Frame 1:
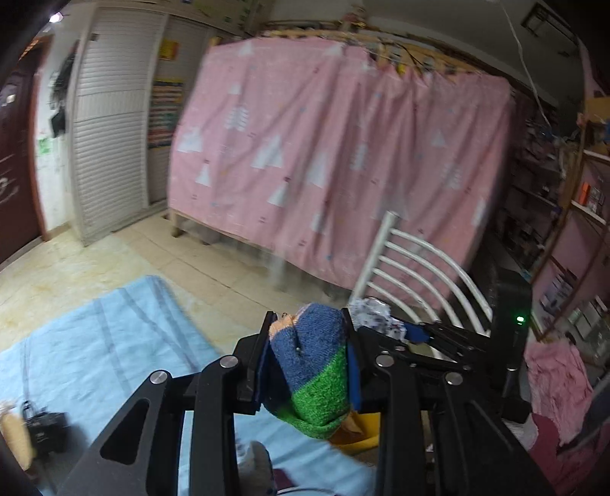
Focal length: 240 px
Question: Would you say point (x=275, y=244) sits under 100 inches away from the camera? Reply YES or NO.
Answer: YES

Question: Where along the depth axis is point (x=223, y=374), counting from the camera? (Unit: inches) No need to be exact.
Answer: 3 inches

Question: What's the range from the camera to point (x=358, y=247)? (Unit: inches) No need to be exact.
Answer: 48 inches

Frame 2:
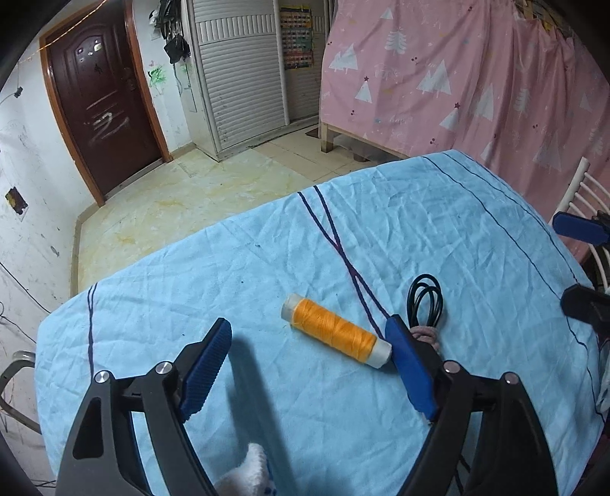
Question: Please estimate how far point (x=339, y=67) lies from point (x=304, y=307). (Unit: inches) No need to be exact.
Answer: 66 inches

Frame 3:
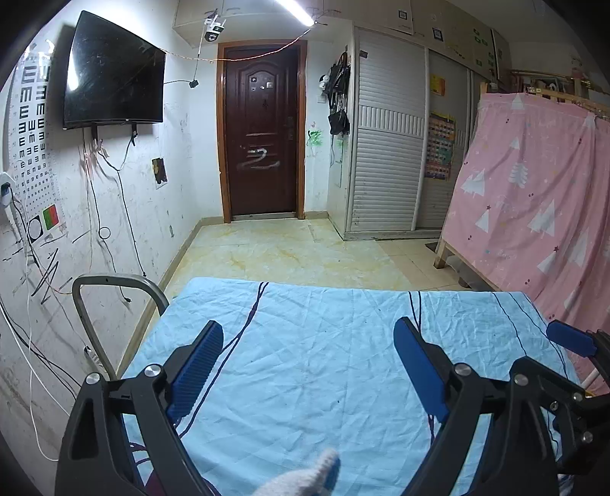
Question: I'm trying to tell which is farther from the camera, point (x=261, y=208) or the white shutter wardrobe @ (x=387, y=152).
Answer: Point (x=261, y=208)

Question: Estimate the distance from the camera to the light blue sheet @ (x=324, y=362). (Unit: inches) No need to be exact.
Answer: 8 inches

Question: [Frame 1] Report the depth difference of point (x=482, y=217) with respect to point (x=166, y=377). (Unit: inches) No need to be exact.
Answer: 32 inches

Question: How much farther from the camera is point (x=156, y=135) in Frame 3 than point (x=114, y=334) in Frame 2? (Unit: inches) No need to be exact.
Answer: 44 inches

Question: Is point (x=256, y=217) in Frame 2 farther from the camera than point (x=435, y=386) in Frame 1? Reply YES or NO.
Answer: YES

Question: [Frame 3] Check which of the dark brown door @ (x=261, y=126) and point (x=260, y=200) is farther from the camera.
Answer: Point (x=260, y=200)

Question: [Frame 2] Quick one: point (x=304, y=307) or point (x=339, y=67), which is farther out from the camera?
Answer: Point (x=339, y=67)

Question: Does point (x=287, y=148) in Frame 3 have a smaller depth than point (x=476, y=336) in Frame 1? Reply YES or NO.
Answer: NO

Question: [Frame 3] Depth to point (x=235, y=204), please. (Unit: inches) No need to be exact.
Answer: 99 inches

